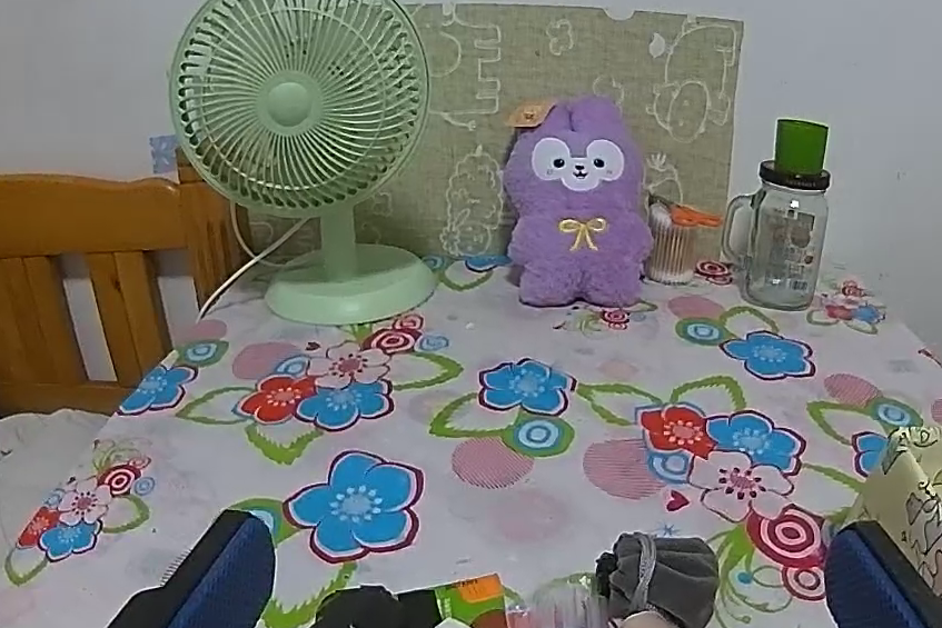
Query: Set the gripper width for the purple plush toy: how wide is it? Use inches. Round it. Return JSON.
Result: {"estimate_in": 5}
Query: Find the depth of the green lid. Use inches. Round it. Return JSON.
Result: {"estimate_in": 24}
